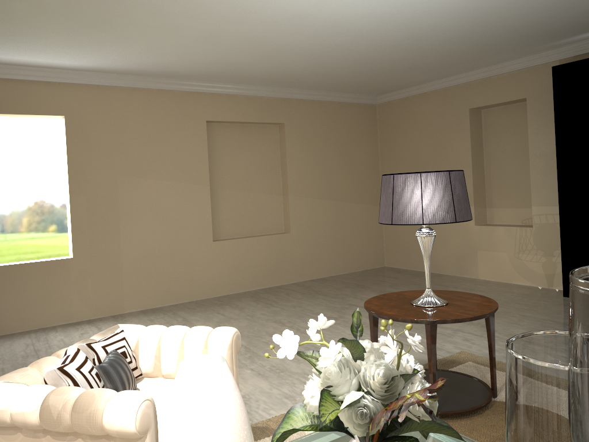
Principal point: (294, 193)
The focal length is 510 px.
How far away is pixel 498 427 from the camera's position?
2300 millimetres

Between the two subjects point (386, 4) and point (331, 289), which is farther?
point (331, 289)

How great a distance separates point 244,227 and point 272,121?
51.0 inches

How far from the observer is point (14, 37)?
3780 millimetres

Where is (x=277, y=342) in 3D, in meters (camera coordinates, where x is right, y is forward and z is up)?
(-0.05, 1.39, -0.41)

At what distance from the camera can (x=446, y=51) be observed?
484 cm

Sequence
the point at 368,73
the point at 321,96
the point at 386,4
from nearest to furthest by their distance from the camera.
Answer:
the point at 386,4 < the point at 368,73 < the point at 321,96

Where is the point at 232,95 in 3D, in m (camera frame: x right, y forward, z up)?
(-0.71, 5.78, 1.12)

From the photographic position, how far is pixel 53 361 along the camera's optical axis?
1915mm

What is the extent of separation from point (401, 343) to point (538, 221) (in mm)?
4561

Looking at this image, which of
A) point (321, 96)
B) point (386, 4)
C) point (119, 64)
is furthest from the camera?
point (321, 96)

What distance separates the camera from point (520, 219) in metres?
5.60

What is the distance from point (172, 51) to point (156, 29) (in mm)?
593

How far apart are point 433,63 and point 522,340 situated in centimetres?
467

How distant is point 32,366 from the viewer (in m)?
1.88

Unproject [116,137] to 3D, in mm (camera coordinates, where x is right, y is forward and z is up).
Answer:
(-1767, 5055, 554)

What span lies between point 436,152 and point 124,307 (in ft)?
13.0

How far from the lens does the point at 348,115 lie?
6744 millimetres

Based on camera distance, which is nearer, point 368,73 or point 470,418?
point 470,418

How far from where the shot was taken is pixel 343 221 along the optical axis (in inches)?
262

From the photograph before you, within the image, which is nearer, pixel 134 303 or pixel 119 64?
pixel 119 64

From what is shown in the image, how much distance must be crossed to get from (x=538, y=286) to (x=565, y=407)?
4.85m

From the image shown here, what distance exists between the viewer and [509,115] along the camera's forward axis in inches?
222
